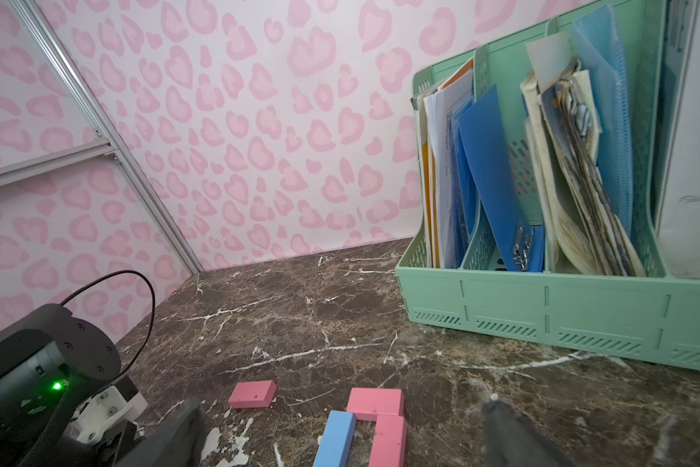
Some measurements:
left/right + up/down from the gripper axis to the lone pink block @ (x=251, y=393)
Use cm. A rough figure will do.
You'd move 12 centimeters to the left and 24 centimeters down.
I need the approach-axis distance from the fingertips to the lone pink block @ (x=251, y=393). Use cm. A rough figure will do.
20 centimeters.
